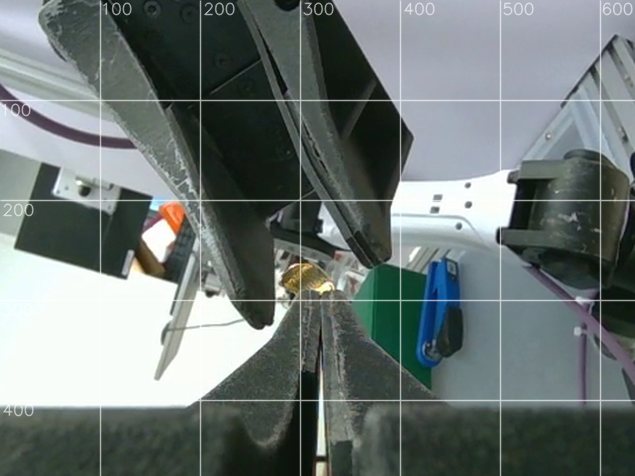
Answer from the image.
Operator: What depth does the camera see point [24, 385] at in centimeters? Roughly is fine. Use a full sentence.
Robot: From the look of it, point [24, 385] is 282 centimetres from the camera.
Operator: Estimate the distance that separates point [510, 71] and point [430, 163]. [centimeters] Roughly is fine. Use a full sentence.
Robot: The 3D distance between point [510, 71] and point [430, 163] comes to 16 centimetres.
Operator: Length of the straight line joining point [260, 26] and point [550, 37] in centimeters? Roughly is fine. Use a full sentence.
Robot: The 3D distance between point [260, 26] and point [550, 37] comes to 57 centimetres.
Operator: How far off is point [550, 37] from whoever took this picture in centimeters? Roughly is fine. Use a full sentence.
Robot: From the lens, point [550, 37] is about 65 centimetres away.
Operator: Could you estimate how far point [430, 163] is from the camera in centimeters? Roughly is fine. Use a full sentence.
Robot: The camera sees point [430, 163] at a depth of 79 centimetres.
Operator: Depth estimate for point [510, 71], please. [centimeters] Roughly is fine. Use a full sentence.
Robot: Seen from the camera, point [510, 71] lies at a depth of 68 centimetres.
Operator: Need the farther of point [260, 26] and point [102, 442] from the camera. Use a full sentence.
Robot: Of point [260, 26] and point [102, 442], the more distant from the viewpoint is point [260, 26].
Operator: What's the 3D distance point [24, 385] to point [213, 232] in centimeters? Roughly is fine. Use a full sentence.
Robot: The distance from point [24, 385] to point [213, 232] is 307 centimetres.
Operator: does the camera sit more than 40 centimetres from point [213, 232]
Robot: No
